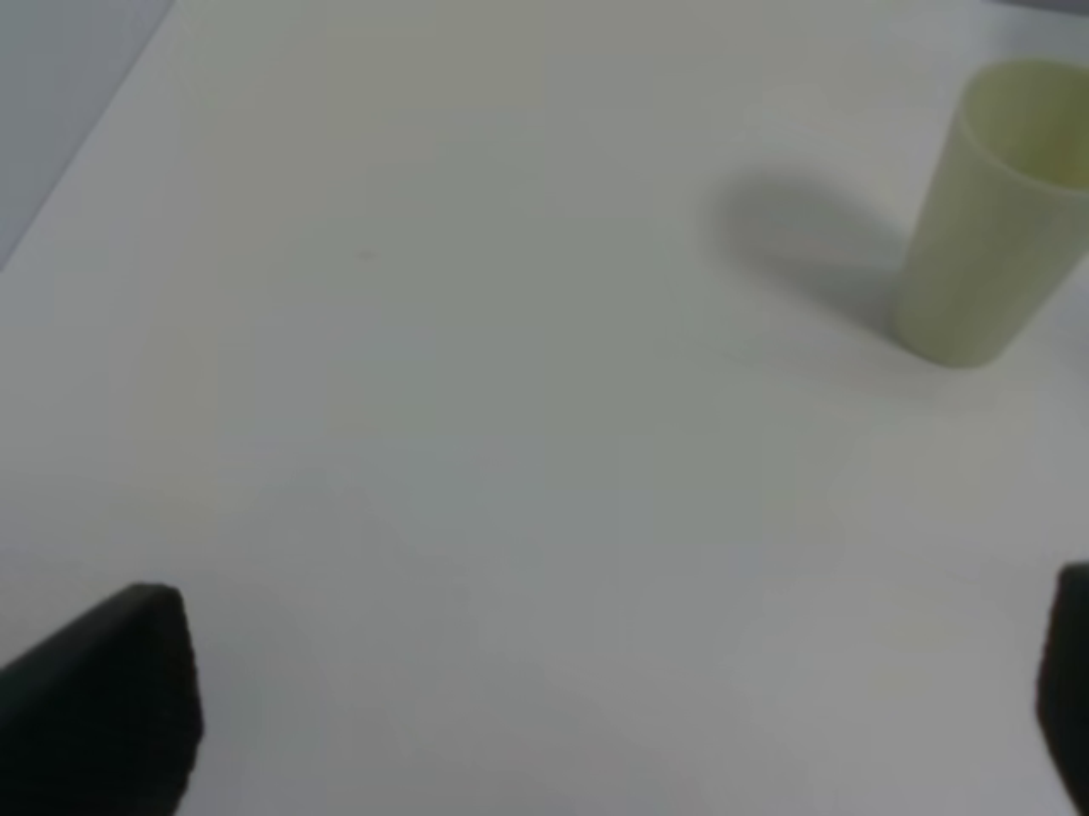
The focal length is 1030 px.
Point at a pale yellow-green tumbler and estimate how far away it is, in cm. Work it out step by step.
Position in the image: (997, 215)
Opposite edges: (956, 368), (1063, 61)
Span in pixels = sqrt((1063 - 956)**2 + (368 - 61)**2) = 325 px
Real span ~ 12.9 cm
Distance = focal length * real span / span in pixels = 1030 * 12.9 / 325 = 40.9 cm
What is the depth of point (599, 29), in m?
0.627
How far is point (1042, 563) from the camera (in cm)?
39.4
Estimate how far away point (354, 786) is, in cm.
33.0
